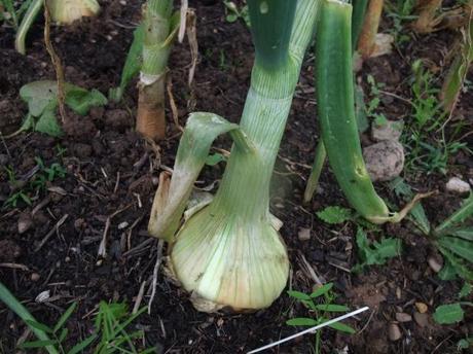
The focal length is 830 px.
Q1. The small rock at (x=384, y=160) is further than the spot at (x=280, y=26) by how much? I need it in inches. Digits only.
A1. 8.5

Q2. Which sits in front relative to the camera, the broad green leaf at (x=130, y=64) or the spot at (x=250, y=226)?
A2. spot at (x=250, y=226)

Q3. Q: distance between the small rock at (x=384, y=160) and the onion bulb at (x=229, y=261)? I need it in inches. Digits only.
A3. 8.1

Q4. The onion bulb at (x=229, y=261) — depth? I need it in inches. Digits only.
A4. 23.8

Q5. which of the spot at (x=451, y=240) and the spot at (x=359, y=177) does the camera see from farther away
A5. spot at (x=451, y=240)

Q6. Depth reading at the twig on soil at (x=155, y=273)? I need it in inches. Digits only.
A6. 25.4

